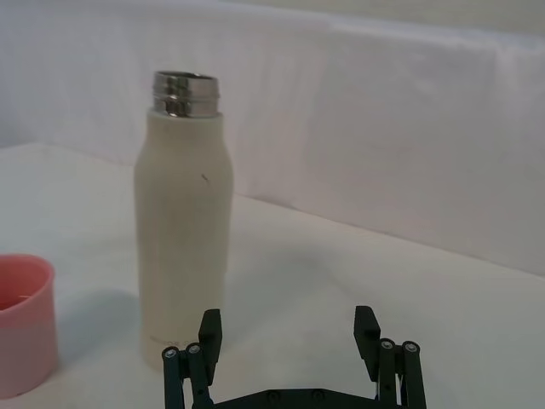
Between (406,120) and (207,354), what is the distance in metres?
0.425

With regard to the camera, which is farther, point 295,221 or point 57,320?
point 295,221

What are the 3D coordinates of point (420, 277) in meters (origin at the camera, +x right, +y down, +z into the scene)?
(0.192, 0.089, 0.443)

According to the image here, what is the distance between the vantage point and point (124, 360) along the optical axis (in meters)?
0.275

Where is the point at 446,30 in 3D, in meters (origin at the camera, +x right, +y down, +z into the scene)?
(0.219, -0.230, 0.425)

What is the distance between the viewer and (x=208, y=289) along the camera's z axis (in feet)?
0.800

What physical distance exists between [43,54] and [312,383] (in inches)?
28.57

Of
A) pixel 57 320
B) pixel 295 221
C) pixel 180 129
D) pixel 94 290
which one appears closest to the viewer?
pixel 180 129

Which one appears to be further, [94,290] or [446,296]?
[446,296]

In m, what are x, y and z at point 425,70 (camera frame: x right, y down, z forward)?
(0.196, -0.182, 0.435)

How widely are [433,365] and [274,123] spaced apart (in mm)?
386

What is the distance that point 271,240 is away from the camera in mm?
486

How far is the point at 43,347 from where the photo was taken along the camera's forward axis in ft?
0.781

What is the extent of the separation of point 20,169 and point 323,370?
0.630m

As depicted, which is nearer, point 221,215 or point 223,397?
point 221,215

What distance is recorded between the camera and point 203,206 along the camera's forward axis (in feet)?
0.688

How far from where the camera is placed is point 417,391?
132mm

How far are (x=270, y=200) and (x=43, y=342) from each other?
40.2 cm

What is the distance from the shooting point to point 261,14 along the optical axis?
476mm

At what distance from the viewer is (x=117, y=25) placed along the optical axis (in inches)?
21.80

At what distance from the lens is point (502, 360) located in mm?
327

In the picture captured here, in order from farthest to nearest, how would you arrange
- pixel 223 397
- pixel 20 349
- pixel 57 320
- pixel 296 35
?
1. pixel 296 35
2. pixel 57 320
3. pixel 223 397
4. pixel 20 349

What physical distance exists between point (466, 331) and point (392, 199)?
217 millimetres
